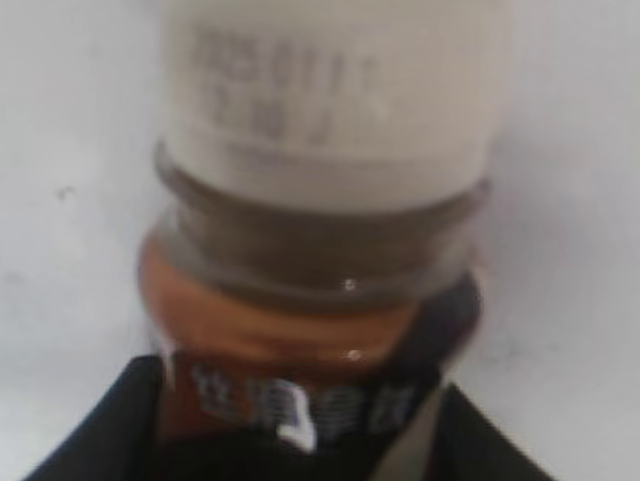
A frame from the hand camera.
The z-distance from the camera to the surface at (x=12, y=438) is 132 millimeters.
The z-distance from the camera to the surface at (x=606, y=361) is 122 millimeters.
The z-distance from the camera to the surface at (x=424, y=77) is 93 millimeters.
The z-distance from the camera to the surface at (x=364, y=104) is 91 millimeters.
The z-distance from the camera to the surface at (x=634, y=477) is 135 millimeters.
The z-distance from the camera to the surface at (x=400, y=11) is 89 millimeters.
